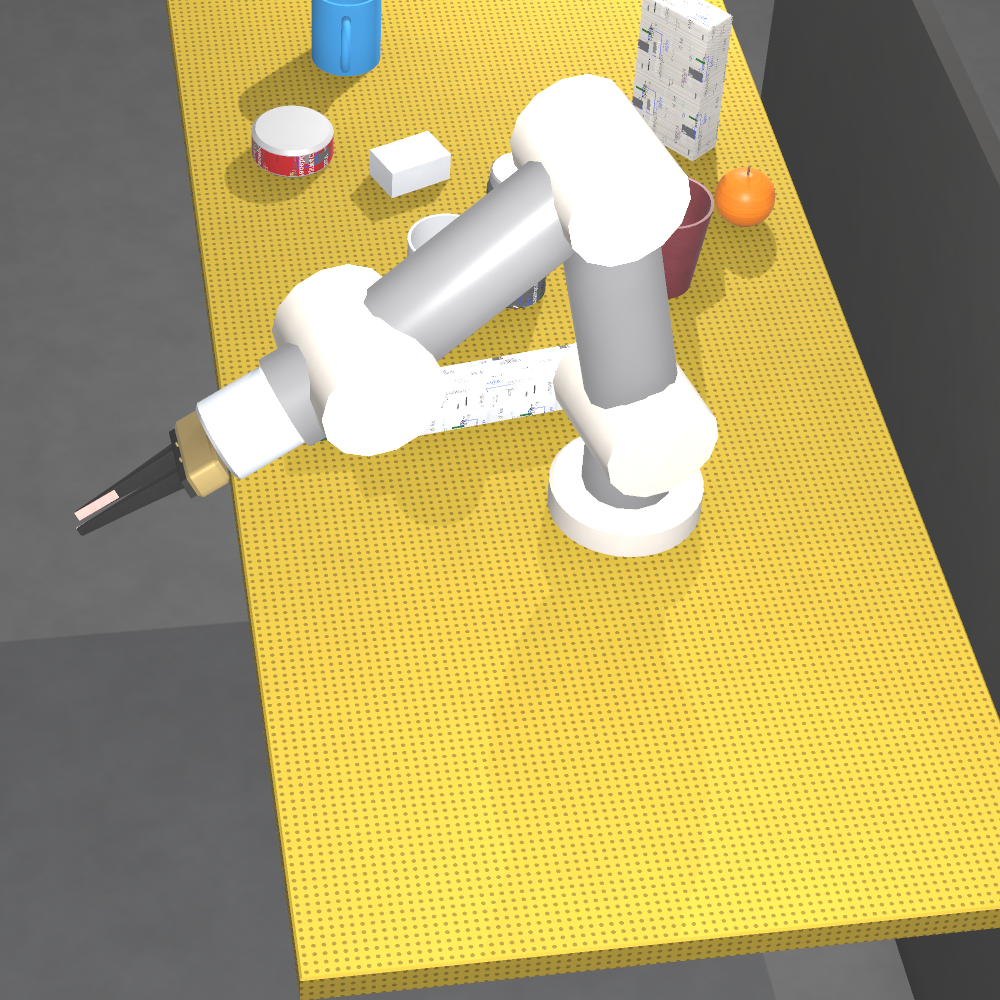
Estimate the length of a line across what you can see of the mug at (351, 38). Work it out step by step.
Actual size ≈ 7.3 cm
Endpoints: (312, 38), (380, 38)
Apparent size = 380 − 312 = 68 px
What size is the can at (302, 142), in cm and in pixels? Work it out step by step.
Actual size ≈ 8.3 cm
Endpoints: (251, 142), (332, 142)
Apparent size = 332 − 251 = 81 px
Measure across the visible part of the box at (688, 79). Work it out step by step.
Actual size ≈ 9.6 cm
Endpoints: (635, 74), (723, 83)
Apparent size = √((723 − 635)² + (83 − 74)²) = 88 px
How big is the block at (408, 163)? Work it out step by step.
Actual size ≈ 8.1 cm
Endpoints: (372, 176), (447, 151)
Apparent size = √((447 − 372)² + (176 − 151)²) = 79 px
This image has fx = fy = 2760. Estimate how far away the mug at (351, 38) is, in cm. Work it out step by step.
Distance from the camera = focal length × actual size / apparent size = 2760 × 7.3 / 68 = 296.3 cm
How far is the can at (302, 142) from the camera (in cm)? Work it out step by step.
Distance from the camera = focal length × actual size / apparent size = 2760 × 8.3 / 81 = 282.8 cm
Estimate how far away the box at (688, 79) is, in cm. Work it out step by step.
Distance from the camera = focal length × actual size / apparent size = 2760 × 9.6 / 88 = 301.1 cm
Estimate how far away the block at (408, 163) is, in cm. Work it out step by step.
Distance from the camera = focal length × actual size / apparent size = 2760 × 8.1 / 79 = 283.0 cm
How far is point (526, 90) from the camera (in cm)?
298.6
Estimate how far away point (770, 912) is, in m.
2.206
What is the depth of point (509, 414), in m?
2.602
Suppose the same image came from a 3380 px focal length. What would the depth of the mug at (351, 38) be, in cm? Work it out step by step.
Distance from the camera = focal length × actual size / apparent size = 3380 × 7.3 / 68 = 362.9 cm
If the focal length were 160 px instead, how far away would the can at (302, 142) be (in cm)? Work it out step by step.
Distance from the camera = focal length × actual size / apparent size = 160 × 8.3 / 81 = 16.4 cm
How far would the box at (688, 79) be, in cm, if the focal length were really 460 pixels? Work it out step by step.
Distance from the camera = focal length × actual size / apparent size = 460 × 9.6 / 88 = 50.2 cm
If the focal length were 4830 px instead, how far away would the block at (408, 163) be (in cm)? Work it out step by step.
Distance from the camera = focal length × actual size / apparent size = 4830 × 8.1 / 79 = 495.2 cm
